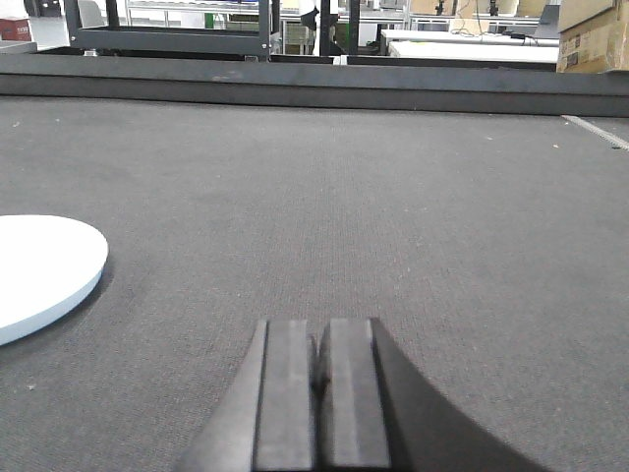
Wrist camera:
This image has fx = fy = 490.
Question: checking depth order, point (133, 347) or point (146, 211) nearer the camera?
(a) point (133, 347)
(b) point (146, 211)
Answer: a

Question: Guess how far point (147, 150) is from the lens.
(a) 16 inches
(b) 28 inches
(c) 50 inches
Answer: b

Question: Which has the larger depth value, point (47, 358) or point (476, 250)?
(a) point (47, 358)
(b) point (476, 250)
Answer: b

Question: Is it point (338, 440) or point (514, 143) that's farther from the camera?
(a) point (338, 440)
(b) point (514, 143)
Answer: b

